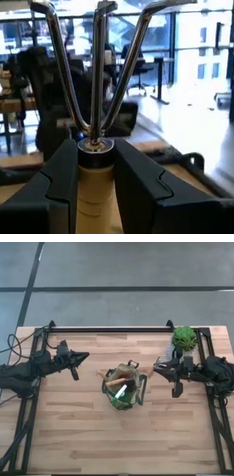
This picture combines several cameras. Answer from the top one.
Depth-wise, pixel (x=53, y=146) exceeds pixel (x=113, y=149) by 52.1 cm.
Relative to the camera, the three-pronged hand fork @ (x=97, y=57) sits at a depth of 9.0 cm.
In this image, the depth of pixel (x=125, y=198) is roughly 8.5 cm.
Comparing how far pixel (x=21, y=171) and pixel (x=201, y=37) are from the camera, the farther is pixel (x=201, y=37).
